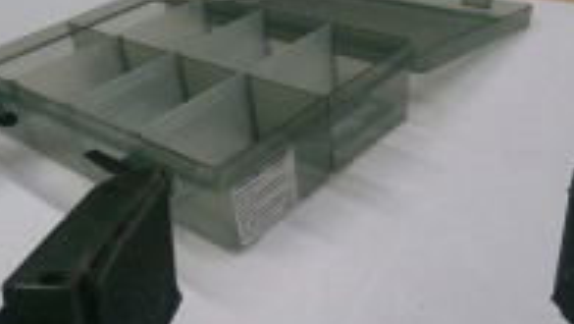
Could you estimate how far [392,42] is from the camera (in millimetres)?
308

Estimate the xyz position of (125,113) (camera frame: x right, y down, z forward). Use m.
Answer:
(-0.076, -0.023, 0.308)

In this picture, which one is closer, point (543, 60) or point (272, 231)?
point (272, 231)

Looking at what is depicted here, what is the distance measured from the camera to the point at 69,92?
1.105ft

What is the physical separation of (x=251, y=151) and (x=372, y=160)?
7.9 centimetres

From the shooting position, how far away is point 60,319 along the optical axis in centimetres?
6.9

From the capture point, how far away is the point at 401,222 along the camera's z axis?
0.838 feet

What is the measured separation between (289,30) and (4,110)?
0.150 m

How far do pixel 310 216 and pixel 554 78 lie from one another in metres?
0.170

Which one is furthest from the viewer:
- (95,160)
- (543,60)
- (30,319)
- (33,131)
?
(543,60)

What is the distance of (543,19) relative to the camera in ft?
1.336

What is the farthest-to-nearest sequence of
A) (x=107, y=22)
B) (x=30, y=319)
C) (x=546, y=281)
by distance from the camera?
1. (x=107, y=22)
2. (x=546, y=281)
3. (x=30, y=319)

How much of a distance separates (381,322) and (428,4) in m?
0.280

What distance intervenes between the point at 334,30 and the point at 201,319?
0.556 ft

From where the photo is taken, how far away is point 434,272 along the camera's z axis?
0.230 meters

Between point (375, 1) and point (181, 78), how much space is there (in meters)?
0.190

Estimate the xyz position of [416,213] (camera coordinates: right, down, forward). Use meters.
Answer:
(0.053, 0.021, 0.259)

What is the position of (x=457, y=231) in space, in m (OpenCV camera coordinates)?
(0.067, 0.027, 0.247)

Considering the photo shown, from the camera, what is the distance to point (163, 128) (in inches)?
10.38

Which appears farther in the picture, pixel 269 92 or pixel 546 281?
pixel 269 92

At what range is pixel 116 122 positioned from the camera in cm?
30.5

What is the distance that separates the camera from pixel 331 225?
0.259 metres

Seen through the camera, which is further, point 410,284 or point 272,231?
point 272,231
